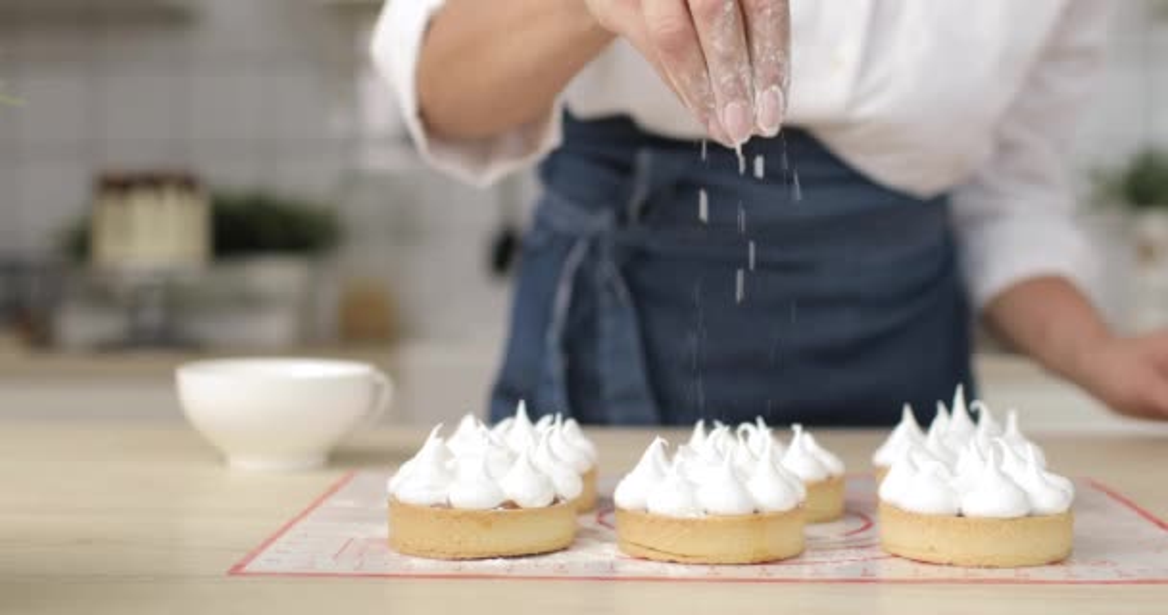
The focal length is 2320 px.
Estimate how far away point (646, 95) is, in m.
1.49
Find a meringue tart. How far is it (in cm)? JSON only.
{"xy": [976, 539], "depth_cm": 110.1}
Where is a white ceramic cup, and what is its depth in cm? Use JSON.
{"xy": [279, 408], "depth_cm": 129.3}
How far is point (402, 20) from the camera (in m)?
1.43
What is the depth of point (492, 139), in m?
1.50
